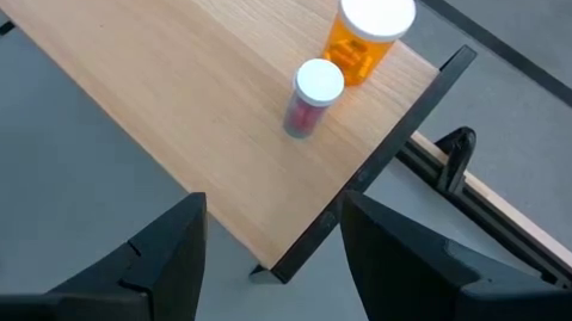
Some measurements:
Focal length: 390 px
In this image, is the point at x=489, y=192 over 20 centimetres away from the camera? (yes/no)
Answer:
yes
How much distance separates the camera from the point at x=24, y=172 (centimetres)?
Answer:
37.0
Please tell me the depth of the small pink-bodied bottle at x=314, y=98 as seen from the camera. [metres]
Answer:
0.212
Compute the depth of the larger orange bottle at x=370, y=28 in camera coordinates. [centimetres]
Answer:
22.5
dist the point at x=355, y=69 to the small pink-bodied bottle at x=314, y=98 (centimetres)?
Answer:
7.2
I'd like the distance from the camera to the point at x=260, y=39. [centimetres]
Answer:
28.8
